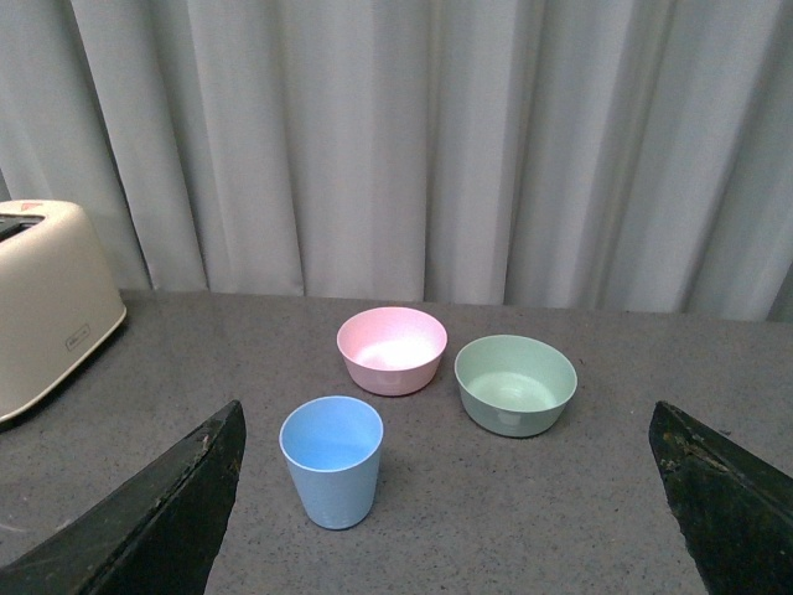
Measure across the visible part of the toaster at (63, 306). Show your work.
Real span ≈ 19.7 cm
Edge pixels: (63, 202), (63, 378)
Span in the image = 378 - 202 = 176 px
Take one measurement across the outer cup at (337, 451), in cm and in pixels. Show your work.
Real span ≈ 9.9 cm
Edge pixels: (318, 399), (362, 519)
Span in the image = √((362 - 318)² + (519 - 399)²) = 128 px
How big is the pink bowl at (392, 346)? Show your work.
Real span ≈ 11.2 cm
Edge pixels: (340, 350), (442, 350)
Span in the image = 442 - 340 = 102 px
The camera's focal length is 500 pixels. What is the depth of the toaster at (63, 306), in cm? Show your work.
Distance = focal length · real span / span in the image = 500 · 19.7 / 176 = 56.0 cm
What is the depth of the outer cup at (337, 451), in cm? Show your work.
Distance = focal length · real span / span in the image = 500 · 9.9 / 128 = 38.7 cm
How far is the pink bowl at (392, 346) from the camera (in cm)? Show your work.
Distance = focal length · real span / span in the image = 500 · 11.2 / 102 = 54.9 cm
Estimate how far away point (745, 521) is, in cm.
7.5
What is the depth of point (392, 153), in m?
0.582
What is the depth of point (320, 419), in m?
0.402
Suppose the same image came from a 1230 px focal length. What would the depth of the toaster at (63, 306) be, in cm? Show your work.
Distance = focal length · real span / span in the image = 1230 · 19.7 / 176 = 137.7 cm
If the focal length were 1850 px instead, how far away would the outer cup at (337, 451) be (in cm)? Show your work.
Distance = focal length · real span / span in the image = 1850 · 9.9 / 128 = 143.1 cm
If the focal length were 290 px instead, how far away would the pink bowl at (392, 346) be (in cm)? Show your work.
Distance = focal length · real span / span in the image = 290 · 11.2 / 102 = 31.8 cm
